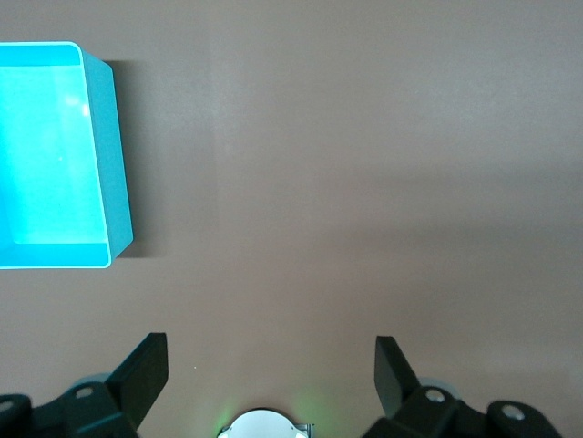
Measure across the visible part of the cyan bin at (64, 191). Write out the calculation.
Physical size: about 32.6 cm
Edges: (66, 42), (66, 267)
Size in the image = 267 - 42 = 225 px
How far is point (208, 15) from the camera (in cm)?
54.4
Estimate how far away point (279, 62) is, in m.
0.56
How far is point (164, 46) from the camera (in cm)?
55.6
